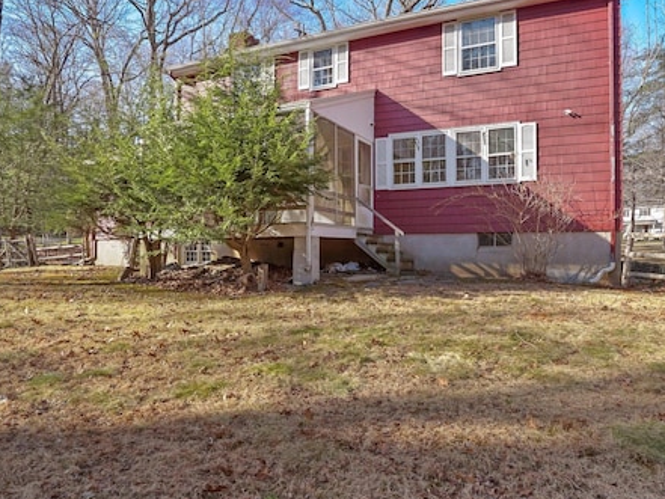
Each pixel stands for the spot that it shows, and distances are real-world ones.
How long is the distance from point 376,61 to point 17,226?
340 inches

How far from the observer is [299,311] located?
6136 millimetres

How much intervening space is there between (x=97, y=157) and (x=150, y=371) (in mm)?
5290

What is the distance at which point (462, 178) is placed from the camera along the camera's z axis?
10.4 m

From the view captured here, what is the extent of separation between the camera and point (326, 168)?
31.3 ft

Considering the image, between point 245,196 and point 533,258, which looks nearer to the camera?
point 245,196

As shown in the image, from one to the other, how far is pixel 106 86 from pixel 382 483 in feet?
66.3

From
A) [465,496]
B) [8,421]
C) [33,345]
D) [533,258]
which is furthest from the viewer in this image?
[533,258]

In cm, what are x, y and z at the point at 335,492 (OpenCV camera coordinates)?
(2, 110, 222)

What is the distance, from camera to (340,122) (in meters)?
9.73

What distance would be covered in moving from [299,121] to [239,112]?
1.41m

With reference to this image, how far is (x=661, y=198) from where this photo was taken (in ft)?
65.8

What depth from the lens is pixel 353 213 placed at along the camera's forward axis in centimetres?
1022

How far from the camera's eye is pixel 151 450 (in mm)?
2651

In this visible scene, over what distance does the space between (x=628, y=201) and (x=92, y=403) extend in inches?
1078

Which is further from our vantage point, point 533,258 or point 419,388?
point 533,258

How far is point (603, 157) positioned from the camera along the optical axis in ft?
29.6

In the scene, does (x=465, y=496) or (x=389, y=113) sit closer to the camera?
(x=465, y=496)

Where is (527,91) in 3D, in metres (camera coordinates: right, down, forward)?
(4.10, -3.33, 9.72)

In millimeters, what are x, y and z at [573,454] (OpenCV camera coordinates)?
(1266, 1074, 2432)

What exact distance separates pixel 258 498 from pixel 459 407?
142 centimetres

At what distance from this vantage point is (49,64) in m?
21.8

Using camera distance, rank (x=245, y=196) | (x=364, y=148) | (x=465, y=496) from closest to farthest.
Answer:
(x=465, y=496)
(x=245, y=196)
(x=364, y=148)
